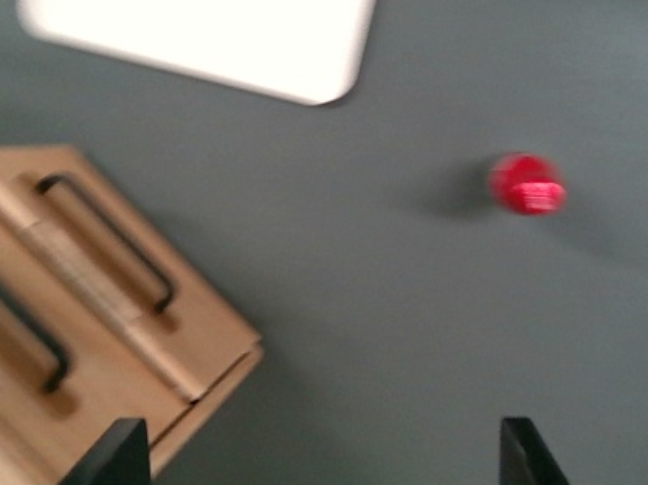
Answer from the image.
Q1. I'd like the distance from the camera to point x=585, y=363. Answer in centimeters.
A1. 62.4 centimeters

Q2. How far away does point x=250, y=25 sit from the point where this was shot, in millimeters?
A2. 624 millimeters

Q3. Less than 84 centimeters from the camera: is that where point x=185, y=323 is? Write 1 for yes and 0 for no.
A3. 1

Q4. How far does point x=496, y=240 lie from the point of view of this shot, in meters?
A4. 0.617 meters

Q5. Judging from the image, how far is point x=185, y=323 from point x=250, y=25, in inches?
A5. 12.3 inches

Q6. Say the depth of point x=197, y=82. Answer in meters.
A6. 0.650 meters

